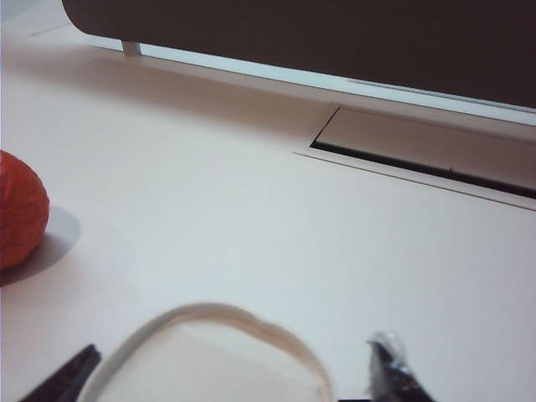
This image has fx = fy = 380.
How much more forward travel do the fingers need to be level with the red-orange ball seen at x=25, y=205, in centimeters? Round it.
11 cm

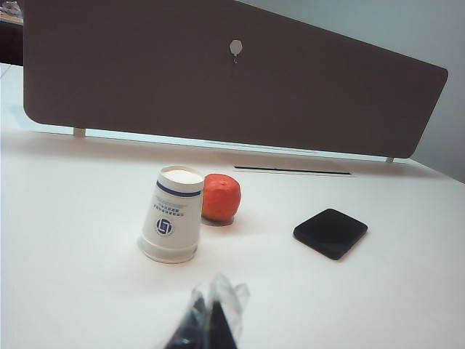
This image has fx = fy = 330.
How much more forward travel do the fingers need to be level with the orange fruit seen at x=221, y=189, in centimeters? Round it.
34 cm

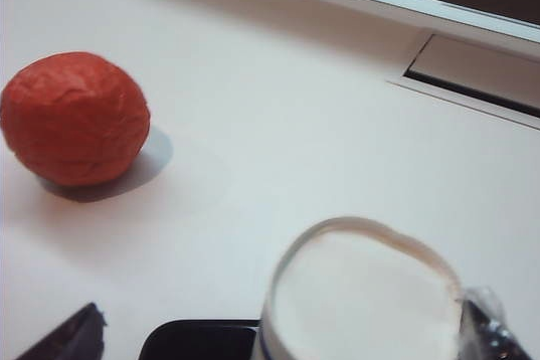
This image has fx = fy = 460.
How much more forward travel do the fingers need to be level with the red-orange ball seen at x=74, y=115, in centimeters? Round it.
14 cm

